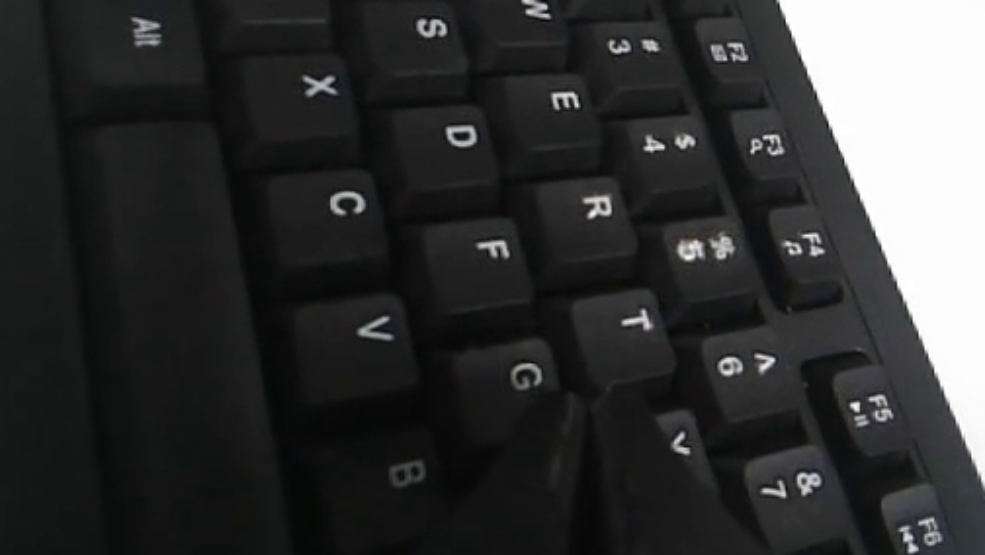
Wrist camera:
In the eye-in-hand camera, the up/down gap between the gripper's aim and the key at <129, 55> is 2.0 in up.
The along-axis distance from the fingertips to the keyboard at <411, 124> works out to 1.5 in.
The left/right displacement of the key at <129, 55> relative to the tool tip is 2.4 in to the left.
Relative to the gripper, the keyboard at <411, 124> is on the left.
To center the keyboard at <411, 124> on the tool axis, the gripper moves 1.0 in to the left and 1.6 in up.
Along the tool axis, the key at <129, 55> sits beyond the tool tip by 1.2 in.
